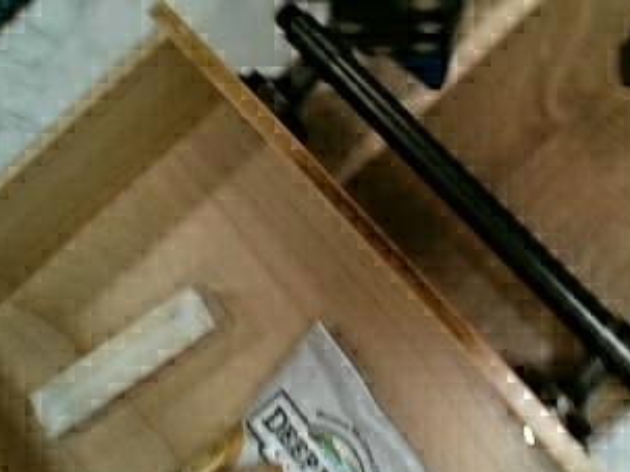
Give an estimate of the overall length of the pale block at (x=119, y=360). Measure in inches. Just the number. 4.7
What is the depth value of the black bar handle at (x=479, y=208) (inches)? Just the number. 13.5
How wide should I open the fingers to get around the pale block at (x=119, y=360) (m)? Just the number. 0.030
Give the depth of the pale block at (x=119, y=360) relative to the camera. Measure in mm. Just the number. 380
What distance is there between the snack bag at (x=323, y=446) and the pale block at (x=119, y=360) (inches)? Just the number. 5.2
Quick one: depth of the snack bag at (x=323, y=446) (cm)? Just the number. 35.8
